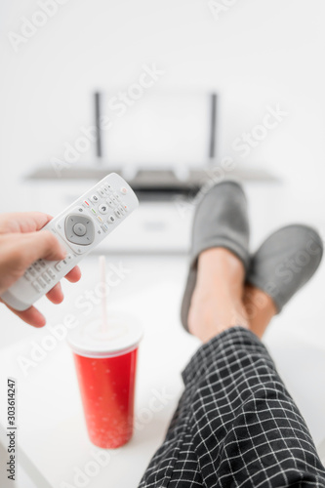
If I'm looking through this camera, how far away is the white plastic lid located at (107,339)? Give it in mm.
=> 601
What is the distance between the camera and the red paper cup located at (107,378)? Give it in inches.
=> 23.7
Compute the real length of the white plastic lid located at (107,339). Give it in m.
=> 0.085
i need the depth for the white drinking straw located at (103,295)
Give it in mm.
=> 594
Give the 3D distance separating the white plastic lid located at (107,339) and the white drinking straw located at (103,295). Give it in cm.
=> 5.2
